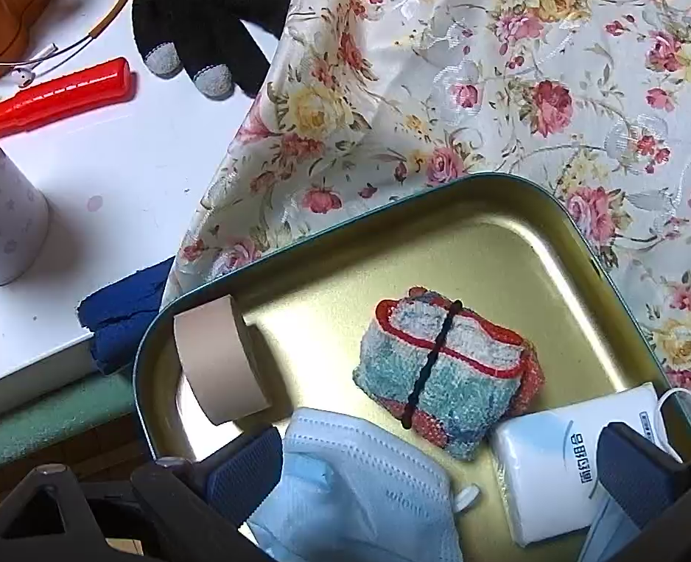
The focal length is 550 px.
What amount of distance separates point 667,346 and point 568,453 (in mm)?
63

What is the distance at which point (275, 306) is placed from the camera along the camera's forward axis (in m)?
0.241

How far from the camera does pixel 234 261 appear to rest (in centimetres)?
23.9

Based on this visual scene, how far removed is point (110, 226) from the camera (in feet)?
0.886

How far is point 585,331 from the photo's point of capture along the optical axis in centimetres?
22.5

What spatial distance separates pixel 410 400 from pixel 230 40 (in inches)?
9.12

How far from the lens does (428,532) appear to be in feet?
0.570

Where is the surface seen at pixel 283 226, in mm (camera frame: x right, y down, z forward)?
(-28, -24, 242)

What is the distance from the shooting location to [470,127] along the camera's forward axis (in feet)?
0.870

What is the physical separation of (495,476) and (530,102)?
168 mm

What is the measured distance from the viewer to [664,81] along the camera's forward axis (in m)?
0.202

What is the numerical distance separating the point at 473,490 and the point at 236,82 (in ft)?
0.796

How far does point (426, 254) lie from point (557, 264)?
60 millimetres

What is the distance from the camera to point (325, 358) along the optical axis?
0.763ft

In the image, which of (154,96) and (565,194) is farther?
(154,96)

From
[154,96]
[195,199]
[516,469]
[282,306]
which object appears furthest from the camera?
[154,96]

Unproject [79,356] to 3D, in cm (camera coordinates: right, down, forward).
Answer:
(-14.0, 3.7, 26.2)

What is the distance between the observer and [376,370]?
0.626ft

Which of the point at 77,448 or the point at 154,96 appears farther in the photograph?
the point at 77,448

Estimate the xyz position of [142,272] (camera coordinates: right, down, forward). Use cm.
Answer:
(-10.0, -0.5, 25.6)

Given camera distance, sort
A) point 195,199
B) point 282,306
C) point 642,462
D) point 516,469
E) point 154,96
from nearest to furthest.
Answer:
point 642,462 → point 516,469 → point 282,306 → point 195,199 → point 154,96

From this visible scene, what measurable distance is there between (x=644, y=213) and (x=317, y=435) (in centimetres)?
15.6

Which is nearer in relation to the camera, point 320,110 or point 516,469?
point 516,469
